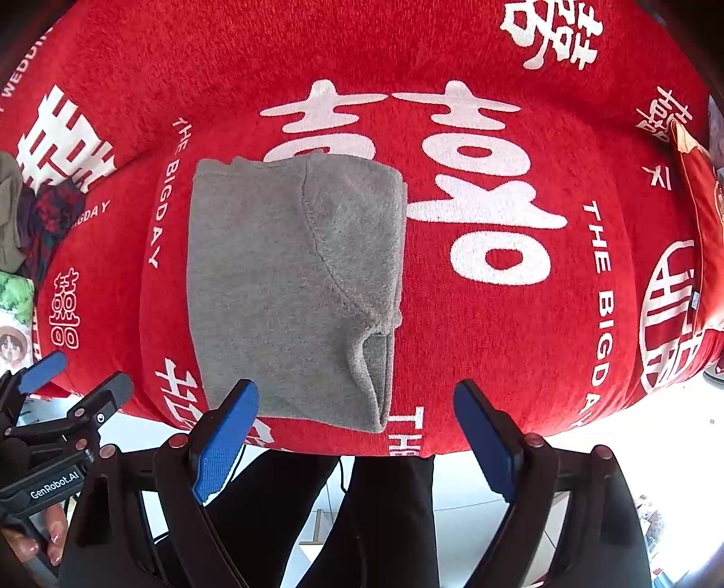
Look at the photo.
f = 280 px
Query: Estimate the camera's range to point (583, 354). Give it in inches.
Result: Roughly 10.3 in.
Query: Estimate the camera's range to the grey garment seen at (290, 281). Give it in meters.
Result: Roughly 0.248 m.
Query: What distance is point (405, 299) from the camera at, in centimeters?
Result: Roughly 27.7 cm.
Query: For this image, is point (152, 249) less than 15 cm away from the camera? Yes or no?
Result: No.
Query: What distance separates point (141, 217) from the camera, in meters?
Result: Roughly 0.372 m.
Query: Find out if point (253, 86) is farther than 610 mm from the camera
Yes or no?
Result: No.
